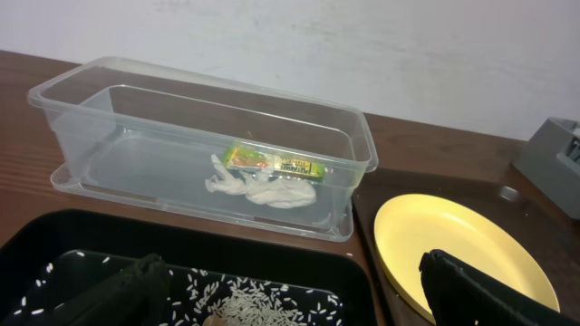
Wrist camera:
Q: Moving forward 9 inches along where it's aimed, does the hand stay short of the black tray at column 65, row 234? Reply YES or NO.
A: NO
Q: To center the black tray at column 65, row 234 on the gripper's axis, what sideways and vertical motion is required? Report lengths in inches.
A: 7.2 inches to the left / 3.3 inches down
